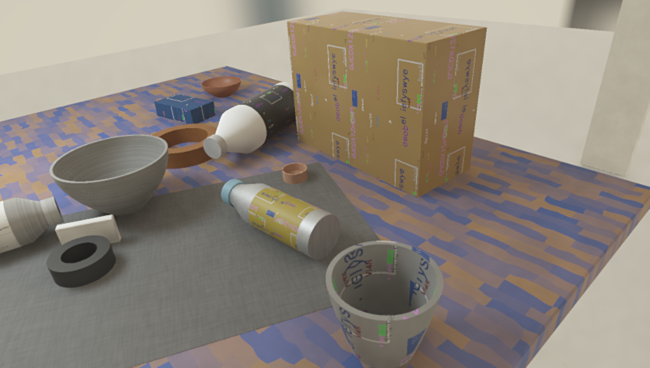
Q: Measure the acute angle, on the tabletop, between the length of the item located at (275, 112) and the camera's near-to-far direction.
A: 29°
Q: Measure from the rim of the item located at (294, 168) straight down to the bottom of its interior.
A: 1.0 centimetres
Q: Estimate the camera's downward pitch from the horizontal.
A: 29°
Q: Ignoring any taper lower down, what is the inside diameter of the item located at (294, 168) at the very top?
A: 2.9 centimetres
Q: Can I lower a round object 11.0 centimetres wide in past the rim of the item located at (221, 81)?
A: no
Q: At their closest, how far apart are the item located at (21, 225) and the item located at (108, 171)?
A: 1.2 centimetres
